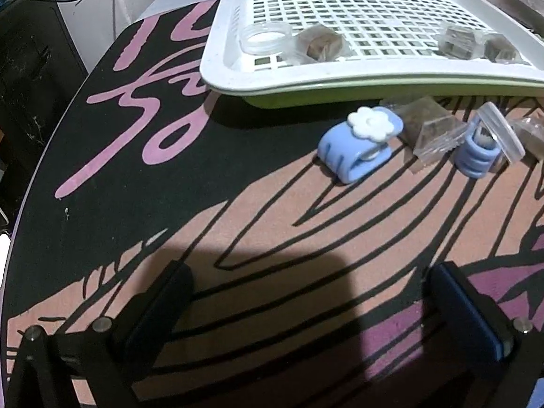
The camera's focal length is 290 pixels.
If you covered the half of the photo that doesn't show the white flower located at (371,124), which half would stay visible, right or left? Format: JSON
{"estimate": "right"}
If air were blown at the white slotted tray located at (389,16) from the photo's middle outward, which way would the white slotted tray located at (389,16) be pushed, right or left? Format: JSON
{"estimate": "right"}
